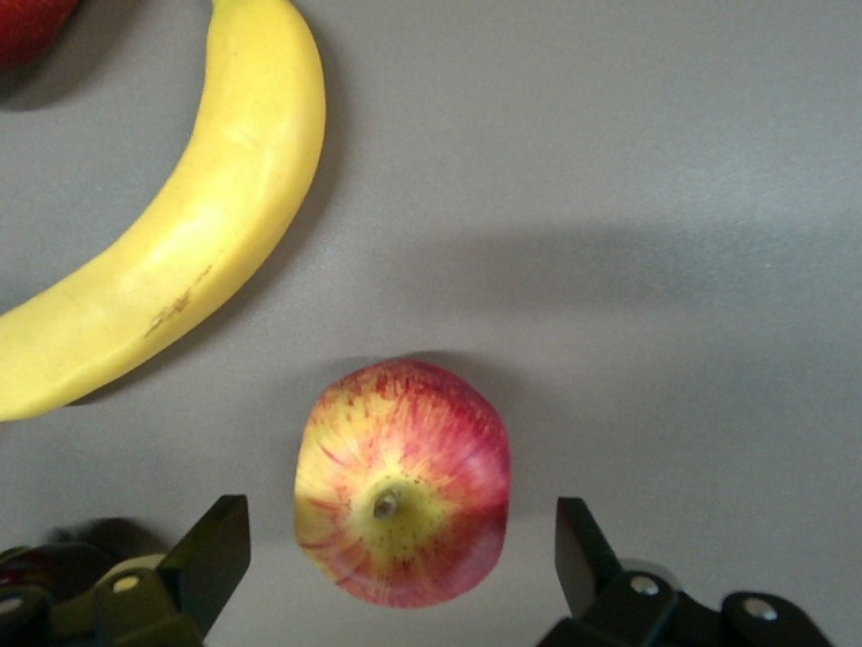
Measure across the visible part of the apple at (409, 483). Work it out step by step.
Physical size ≈ 6.1 cm
Opposite edges: (294, 483), (509, 483)
Size in pixels = 509 - 294 = 215 px
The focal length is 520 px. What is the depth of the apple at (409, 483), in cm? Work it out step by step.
Depth = focal length × physical size / size in pixels = 520 × 6.1 / 215 = 14.8 cm
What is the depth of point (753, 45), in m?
0.18
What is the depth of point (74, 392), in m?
0.17
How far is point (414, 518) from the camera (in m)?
0.14
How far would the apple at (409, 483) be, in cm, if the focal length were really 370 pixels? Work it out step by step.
Depth = focal length × physical size / size in pixels = 370 × 6.1 / 215 = 10.5 cm
